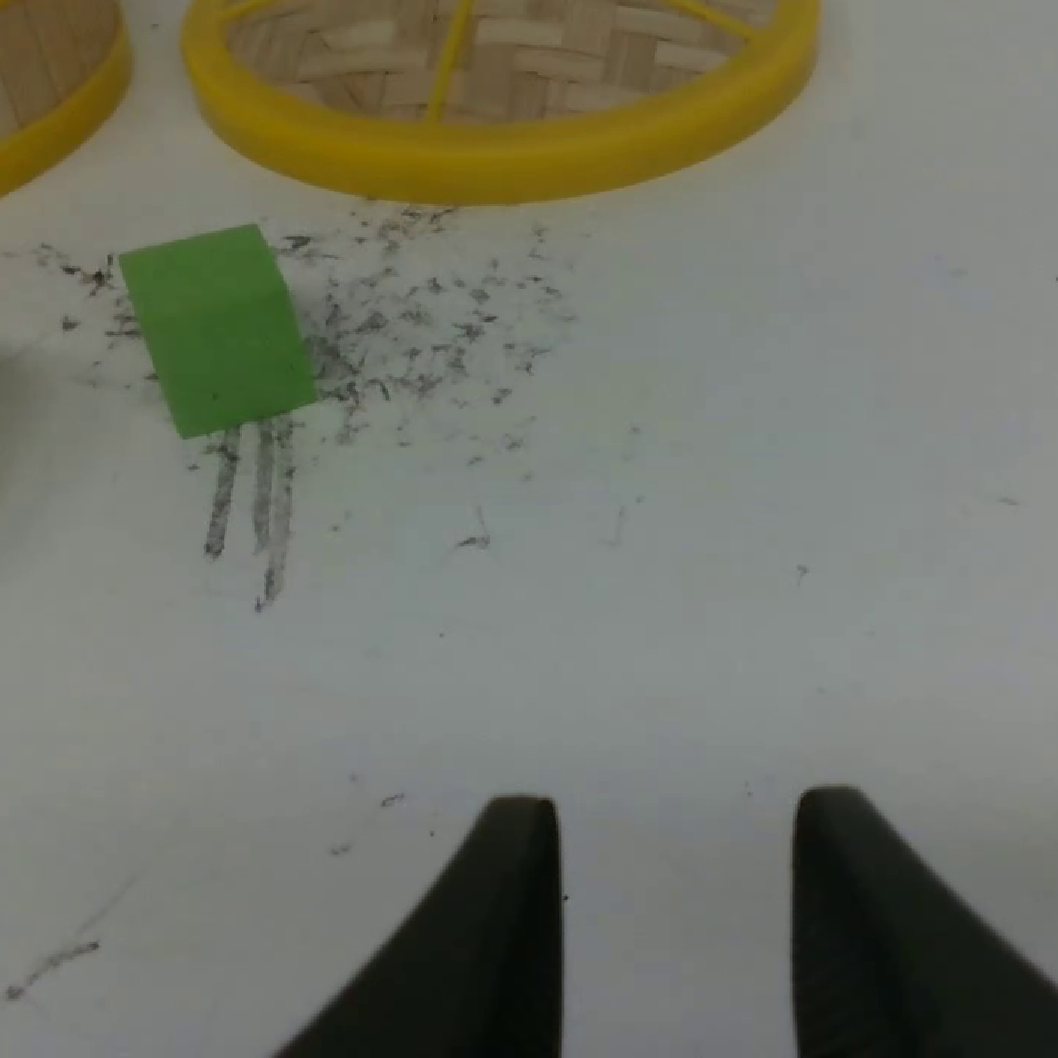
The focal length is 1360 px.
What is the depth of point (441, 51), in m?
0.428
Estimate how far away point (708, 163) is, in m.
0.427
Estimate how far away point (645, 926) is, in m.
0.237
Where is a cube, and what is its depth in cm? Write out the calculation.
Location: (208, 293)
Opposite edges: (190, 237), (251, 420)
Size in the image = sqrt((251 - 190)^2 + (420 - 237)^2) = 193 px
True size: about 4.7 cm
Depth = focal length * true size / size in the image = 1360 * 4.7 / 193 = 33.1 cm
